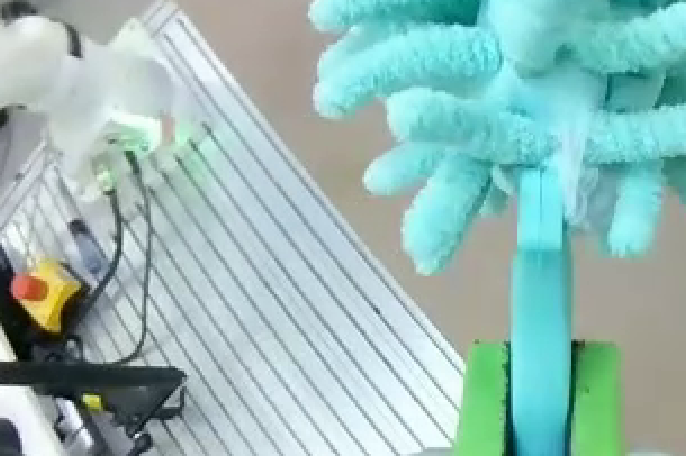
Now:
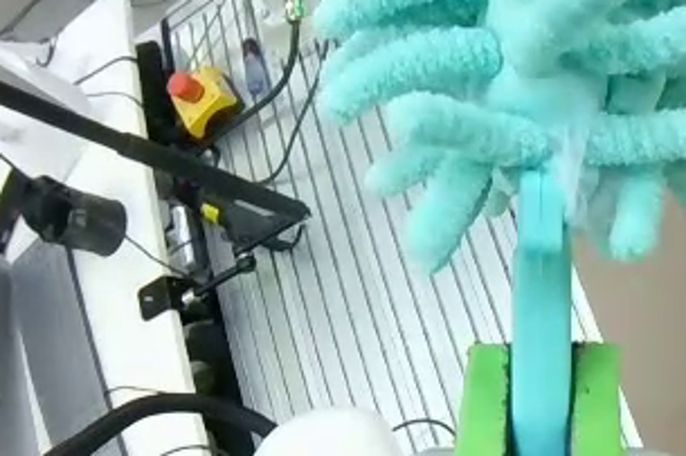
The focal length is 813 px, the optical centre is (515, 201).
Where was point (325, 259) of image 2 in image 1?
[214, 411]
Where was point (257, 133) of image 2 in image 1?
[110, 310]
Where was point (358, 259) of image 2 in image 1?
[246, 400]
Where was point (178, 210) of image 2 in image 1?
[63, 402]
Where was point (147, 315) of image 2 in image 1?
out of view
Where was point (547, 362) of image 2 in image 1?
moved
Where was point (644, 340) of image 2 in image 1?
hidden
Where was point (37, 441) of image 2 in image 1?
out of view
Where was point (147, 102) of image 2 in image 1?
out of view
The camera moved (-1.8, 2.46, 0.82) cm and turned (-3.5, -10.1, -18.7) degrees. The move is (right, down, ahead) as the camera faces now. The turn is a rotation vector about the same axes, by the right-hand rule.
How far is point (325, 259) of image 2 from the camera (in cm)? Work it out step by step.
Same point in image 1: (214, 411)
Lens distortion: too large to triangulate
Depth by eye ≈ 101.0 cm
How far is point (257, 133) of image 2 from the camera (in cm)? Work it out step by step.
Same point in image 1: (110, 310)
Lens distortion: too large to triangulate
Depth by eye ≈ 110.0 cm
